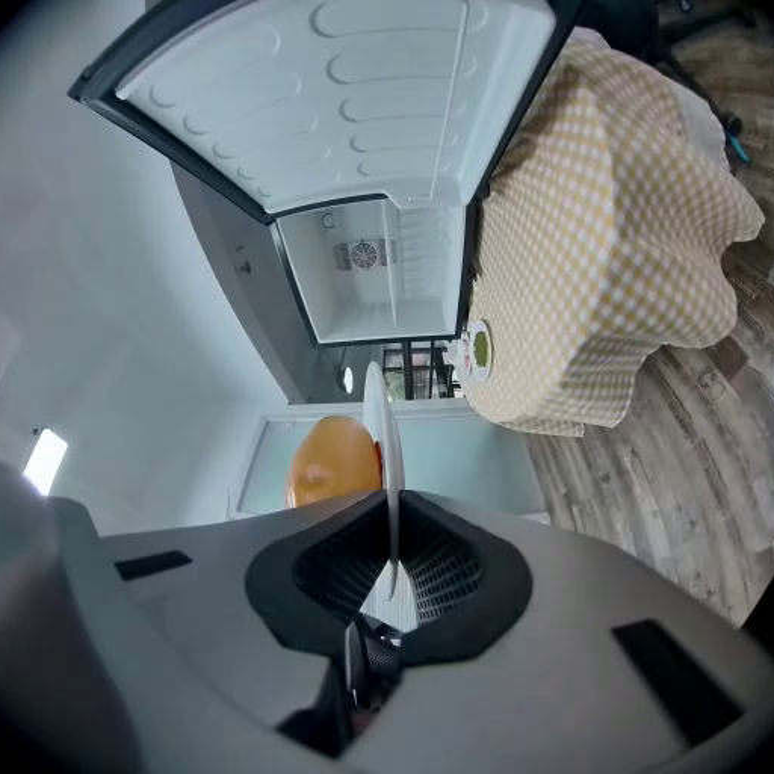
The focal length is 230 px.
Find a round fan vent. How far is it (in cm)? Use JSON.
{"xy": [365, 254], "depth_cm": 68.2}
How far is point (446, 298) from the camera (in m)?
0.685
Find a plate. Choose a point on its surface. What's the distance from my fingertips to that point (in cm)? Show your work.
Where the fingertips would meet: at (380, 488), depth ≈ 10.7 cm
Plate: at (478, 327), depth ≈ 56.1 cm
Ahead = object depth − fingertip depth = 56.1 − 10.7 = 45.4 cm
Right of the fingertips ≈ 22.2 cm
Down from the fingertips ≈ -19.1 cm
Total distance = √(ahead² + right² + down²) = √(45.4² + 22.2² + (-19.1)²) = 54.0 cm
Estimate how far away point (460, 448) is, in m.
1.827
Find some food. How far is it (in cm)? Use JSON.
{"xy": [337, 460], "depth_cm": 12.3}
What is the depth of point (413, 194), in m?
0.335
